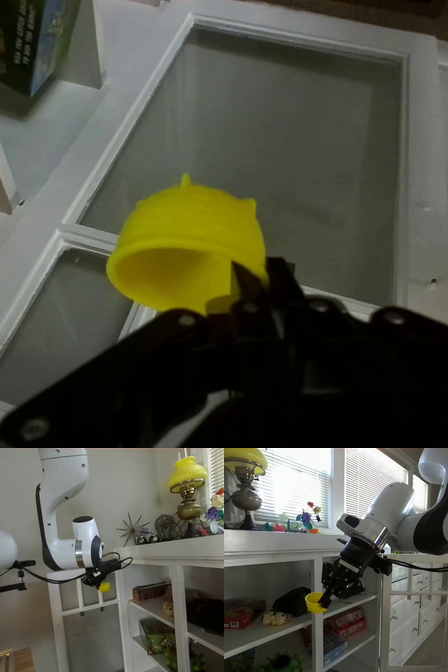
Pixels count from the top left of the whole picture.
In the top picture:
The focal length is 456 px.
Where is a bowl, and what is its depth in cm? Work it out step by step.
Location: (191, 218)
Endpoints: (124, 224), (267, 279)
Size in pixels = sqrt((267 - 124)^2 + (279 - 224)^2) = 153 px
Real size: about 5.2 cm
Depth = focal length * real size / size in pixels = 456 * 5.2 / 153 = 15.5 cm
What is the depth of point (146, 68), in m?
0.74
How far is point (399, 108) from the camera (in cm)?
75.9
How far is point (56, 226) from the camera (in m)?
0.55
